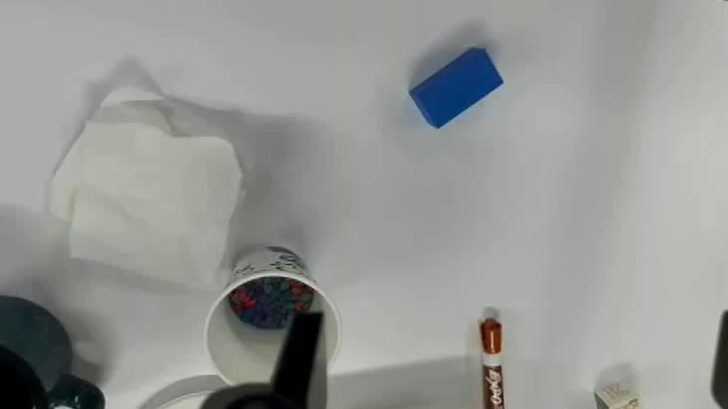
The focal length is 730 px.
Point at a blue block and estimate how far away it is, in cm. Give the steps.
Pixel: (463, 82)
Opposite edges: (421, 111), (491, 62)
Apparent span = √((491 - 421)² + (111 - 62)²) = 85 px
Real span ≈ 6.3 cm
Depth = focal length · real span / apparent span = 730 · 6.3 / 85 = 54.1 cm
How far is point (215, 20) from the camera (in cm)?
52.2
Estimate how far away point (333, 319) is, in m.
0.524
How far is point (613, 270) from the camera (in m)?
0.634
